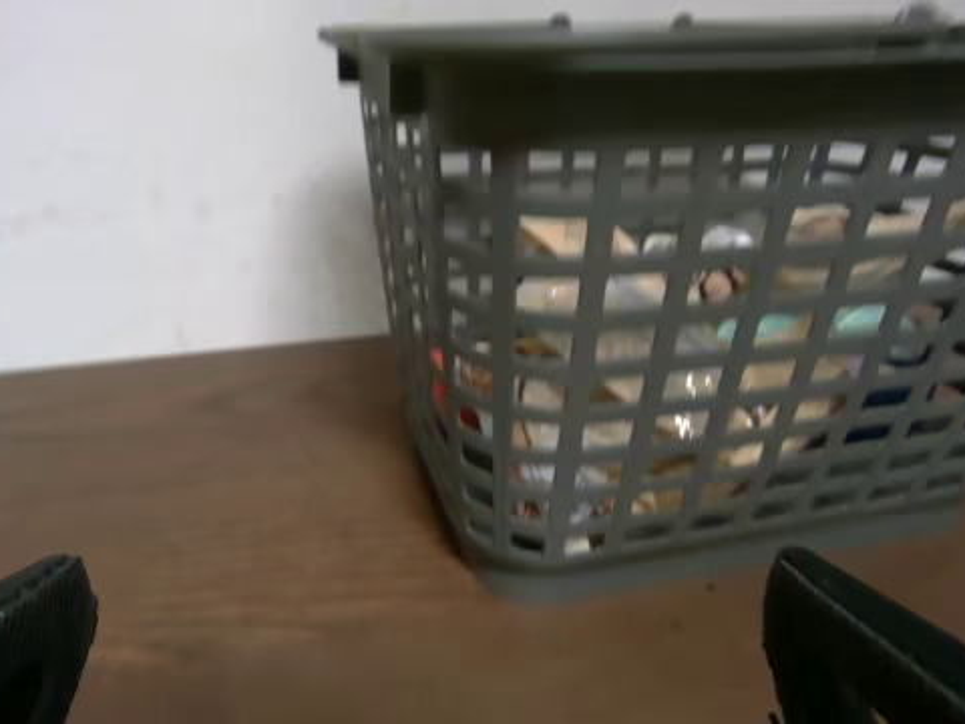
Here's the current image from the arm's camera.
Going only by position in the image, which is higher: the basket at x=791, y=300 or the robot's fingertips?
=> The basket at x=791, y=300
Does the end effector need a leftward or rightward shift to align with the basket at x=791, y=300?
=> Right
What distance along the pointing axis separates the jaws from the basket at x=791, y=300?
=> About 6.8 in
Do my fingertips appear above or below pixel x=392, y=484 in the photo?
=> Below
